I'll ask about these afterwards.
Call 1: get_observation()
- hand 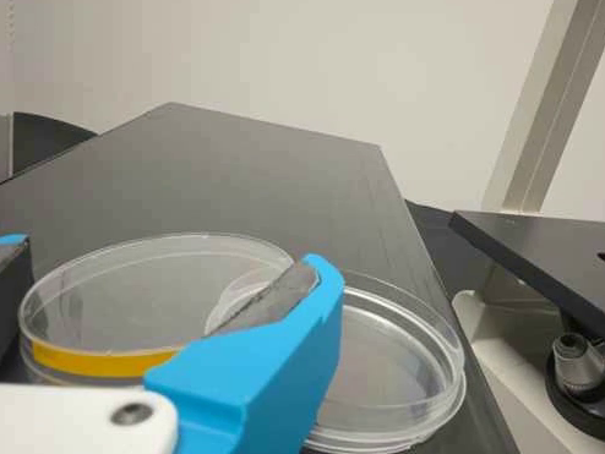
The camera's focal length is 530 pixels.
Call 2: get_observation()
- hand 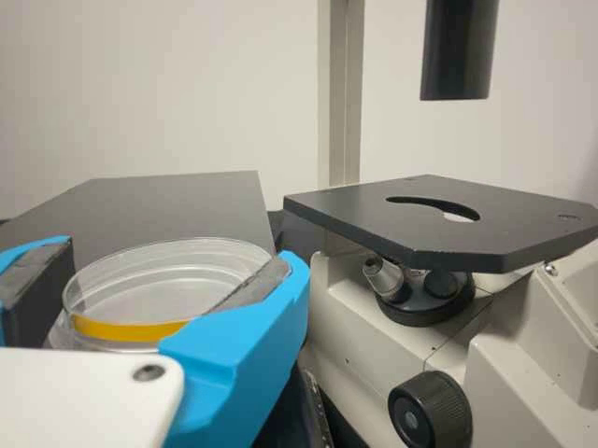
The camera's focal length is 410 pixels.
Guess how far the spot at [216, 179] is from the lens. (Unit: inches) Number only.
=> 21.5
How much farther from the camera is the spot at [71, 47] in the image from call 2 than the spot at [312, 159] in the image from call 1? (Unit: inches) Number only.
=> 16.7
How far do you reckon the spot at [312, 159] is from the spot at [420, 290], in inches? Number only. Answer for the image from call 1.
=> 10.0
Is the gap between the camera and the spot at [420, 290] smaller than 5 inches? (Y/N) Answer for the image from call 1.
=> N.
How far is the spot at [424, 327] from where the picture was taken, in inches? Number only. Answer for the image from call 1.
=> 8.6
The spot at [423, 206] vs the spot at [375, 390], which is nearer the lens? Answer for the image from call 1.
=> spot at [375, 390]
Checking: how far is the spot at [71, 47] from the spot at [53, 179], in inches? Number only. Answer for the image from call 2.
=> 12.6
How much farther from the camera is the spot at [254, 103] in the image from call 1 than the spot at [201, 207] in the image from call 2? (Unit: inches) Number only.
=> 23.9
